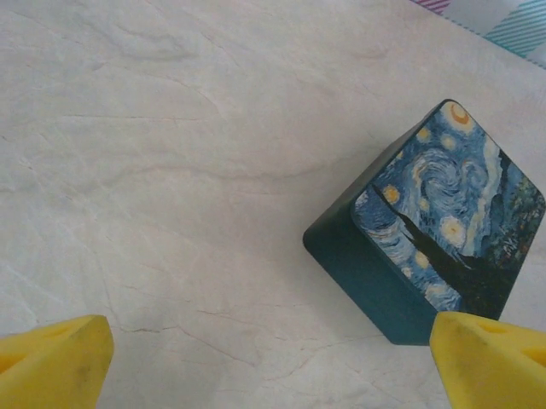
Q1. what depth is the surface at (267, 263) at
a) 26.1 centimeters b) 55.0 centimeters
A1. a)

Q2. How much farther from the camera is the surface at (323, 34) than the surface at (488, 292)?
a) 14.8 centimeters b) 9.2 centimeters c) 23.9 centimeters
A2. a)

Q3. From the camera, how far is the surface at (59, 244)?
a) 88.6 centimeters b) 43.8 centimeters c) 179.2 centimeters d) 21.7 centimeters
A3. d)

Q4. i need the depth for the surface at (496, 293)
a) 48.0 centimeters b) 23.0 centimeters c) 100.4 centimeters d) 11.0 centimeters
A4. b)

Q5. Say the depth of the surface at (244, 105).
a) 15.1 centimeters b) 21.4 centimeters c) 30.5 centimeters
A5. c)

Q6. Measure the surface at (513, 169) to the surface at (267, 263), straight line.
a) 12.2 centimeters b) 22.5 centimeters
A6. b)

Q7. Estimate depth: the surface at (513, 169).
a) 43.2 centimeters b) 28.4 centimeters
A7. b)

